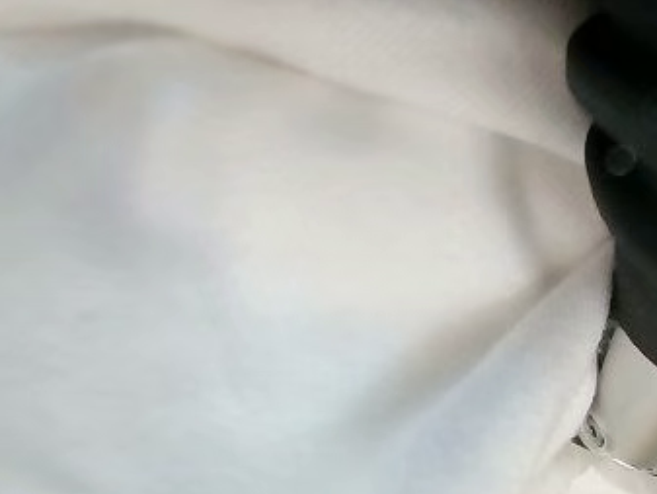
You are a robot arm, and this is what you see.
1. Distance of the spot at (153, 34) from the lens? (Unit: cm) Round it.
About 9 cm.
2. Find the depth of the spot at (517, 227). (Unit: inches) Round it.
Close to 3 in.
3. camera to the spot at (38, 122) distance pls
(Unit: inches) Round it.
Estimated at 4 in.
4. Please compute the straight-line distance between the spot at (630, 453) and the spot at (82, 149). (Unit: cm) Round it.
Roughly 9 cm in a straight line.
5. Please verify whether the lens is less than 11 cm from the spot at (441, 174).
yes
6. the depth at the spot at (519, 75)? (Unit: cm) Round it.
Its depth is about 7 cm.
